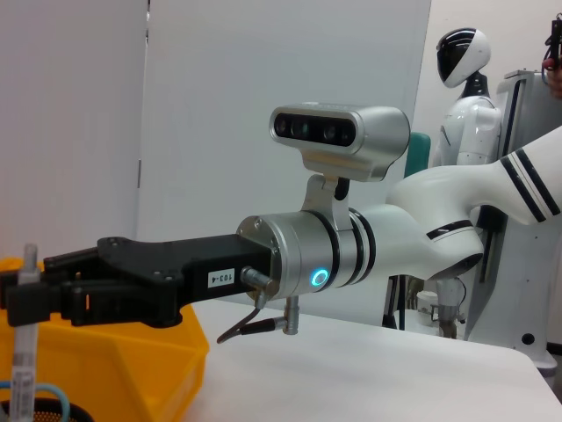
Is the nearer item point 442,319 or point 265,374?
point 265,374

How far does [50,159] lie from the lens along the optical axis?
60.1 centimetres

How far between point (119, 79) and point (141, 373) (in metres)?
0.405

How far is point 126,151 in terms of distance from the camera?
0.790 meters

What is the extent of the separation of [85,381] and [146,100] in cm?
51.1

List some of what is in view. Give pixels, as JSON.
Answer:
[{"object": "pen", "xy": [25, 368]}]

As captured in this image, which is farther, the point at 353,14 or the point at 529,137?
the point at 529,137

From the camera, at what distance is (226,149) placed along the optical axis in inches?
31.77

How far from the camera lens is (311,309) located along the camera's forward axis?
0.824m

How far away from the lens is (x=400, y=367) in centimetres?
66.3

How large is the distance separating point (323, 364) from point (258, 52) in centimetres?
44.0

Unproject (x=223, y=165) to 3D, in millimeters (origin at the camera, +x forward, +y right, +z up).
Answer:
(812, -78, 73)

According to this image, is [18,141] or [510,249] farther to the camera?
[510,249]

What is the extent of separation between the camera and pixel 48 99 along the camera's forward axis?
579 mm

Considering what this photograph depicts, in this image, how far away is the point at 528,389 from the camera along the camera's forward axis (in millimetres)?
644

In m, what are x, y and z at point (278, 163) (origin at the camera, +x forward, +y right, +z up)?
(0.796, 0.006, 0.074)

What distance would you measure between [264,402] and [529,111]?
163.4 cm

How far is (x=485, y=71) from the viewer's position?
86.62 inches
